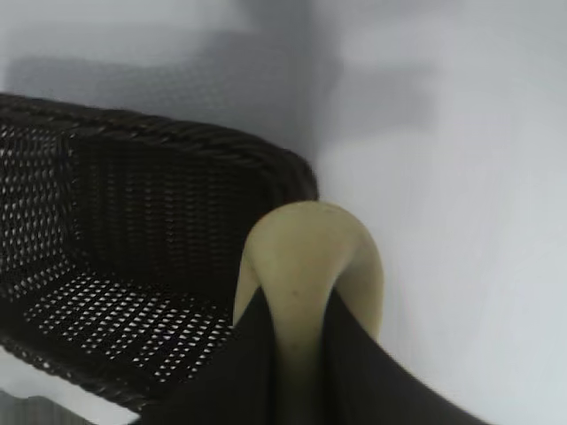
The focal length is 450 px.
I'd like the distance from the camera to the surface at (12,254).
Estimated at 37.1 cm.

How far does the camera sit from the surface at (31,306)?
Roughly 36.2 cm from the viewpoint.

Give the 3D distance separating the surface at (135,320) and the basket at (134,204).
I get 9.0 cm.

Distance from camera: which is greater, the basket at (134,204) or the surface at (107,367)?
The basket at (134,204) is further.

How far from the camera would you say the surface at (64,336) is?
Roughly 33.6 cm.

